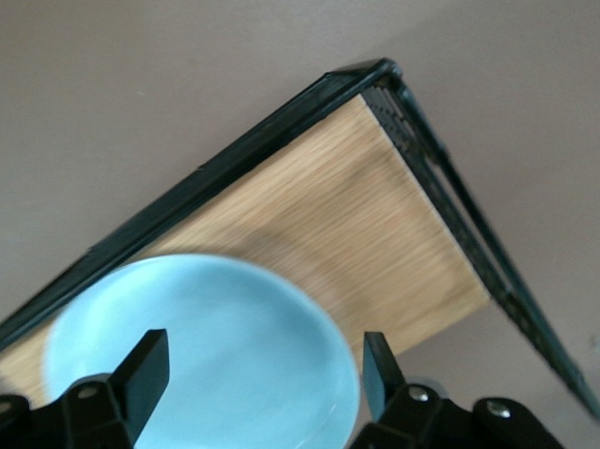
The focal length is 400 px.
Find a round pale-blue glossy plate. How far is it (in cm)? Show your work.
Position in the image: (264, 377)
Edge pixels: (46, 351), (349, 351)
Apparent size = 349 - 46 = 303 px
True size: about 17.7 cm
Depth = focal length * true size / apparent size = 400 * 17.7 / 303 = 23.4 cm
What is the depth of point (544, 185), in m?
0.373
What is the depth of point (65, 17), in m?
0.338
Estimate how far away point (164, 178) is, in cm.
38.0
